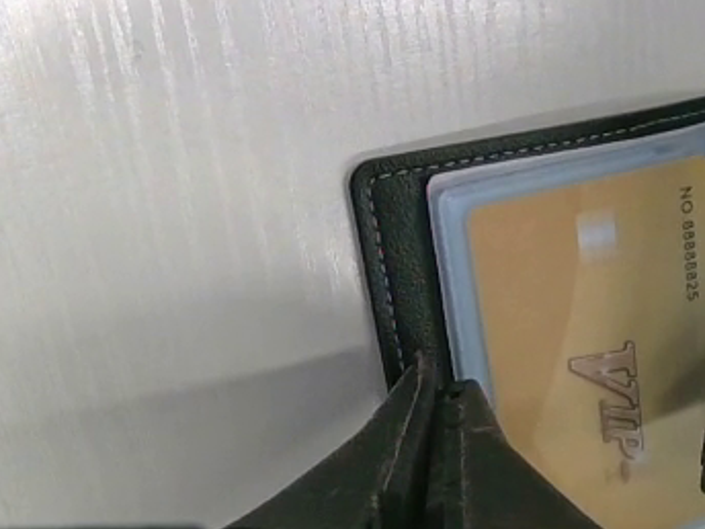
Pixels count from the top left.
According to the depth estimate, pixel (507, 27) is 151 millimetres from the camera.
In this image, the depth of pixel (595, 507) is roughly 168 millimetres.
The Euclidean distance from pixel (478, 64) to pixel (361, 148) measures 28 millimetres.
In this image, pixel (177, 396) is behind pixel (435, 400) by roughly 23 millimetres.
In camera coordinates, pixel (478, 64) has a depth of 152 millimetres.
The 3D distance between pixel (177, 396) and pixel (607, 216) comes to 89 millimetres.
